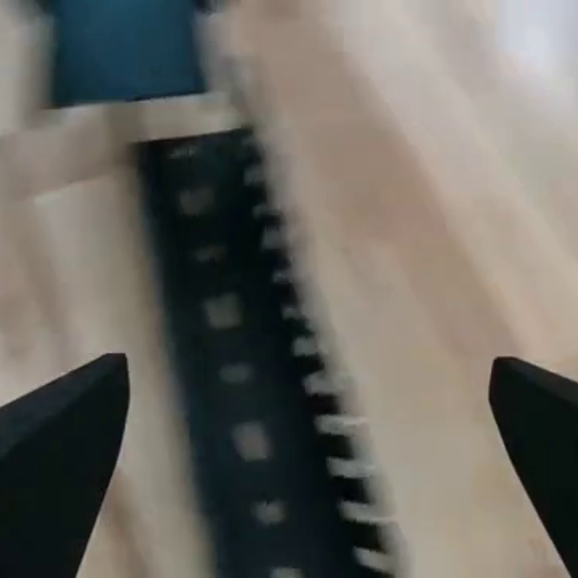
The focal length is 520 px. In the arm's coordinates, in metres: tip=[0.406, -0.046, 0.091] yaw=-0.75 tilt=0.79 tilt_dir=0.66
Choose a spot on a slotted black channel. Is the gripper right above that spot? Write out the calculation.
Slotted black channel: pixel (278, 468)
Where the gripper would land: (262, 444)
Error right in the image ≈ 0.006 m
Error up in the image ≈ -0.008 m
Image right, in the arm's axes = (cos(yaw), sin(yaw)) = (cos(-0.75), sin(-0.75)) = (0.732, -0.682)
Image up, in the arm's axes = (-sin(yaw), cos(yaw)) = (0.682, 0.732)
Move = error right · image right + error up · image up = 0.006 · (0.732, -0.682) + (-0.008) · (0.682, 0.732) = (-0.001, -0.010) m
Target = tip + move = (0.406, -0.046) + (-0.001, -0.010) = (0.405, -0.056) m
Distance to move = √((-0.001)² + (-0.010)²) = 0.010 m
Lined up (within 0.02 m)? 0.010 < 0.02, so yes
